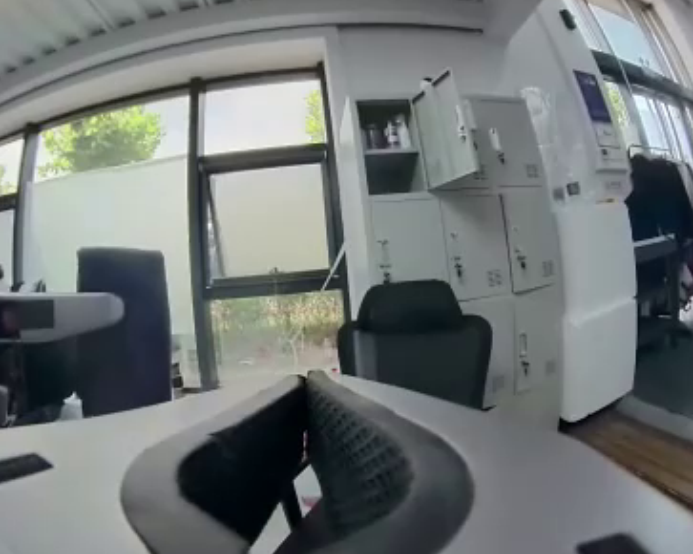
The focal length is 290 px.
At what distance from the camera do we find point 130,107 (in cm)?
161.9

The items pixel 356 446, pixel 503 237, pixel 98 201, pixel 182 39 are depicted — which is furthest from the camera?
pixel 98 201

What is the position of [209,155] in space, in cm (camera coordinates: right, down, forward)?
(-91.5, -80.4, 168.3)

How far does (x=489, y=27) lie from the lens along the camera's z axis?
1.586m

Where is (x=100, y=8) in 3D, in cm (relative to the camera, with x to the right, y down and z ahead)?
(-155.7, -170.8, 96.4)

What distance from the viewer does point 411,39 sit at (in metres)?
1.602

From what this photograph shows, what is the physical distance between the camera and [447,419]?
82 mm

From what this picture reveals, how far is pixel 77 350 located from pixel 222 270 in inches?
71.39

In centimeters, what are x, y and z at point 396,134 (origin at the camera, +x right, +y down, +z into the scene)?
(24.5, -64.8, 123.9)

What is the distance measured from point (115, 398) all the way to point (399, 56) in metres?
2.170

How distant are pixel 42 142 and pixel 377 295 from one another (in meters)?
2.988

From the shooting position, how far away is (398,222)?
1136 mm

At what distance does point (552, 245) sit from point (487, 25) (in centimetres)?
170.4

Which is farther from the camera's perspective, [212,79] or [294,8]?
[212,79]

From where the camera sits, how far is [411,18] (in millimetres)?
1519

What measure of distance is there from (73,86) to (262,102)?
1499 mm

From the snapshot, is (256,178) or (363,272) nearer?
(363,272)

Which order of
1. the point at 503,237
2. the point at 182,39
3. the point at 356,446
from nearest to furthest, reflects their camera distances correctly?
1. the point at 356,446
2. the point at 503,237
3. the point at 182,39

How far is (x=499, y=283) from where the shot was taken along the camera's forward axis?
120.3 centimetres

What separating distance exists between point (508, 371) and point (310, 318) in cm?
116.9

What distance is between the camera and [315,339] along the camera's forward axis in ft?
6.236

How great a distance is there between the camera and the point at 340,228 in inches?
74.31

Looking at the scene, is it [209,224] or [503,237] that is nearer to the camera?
[503,237]
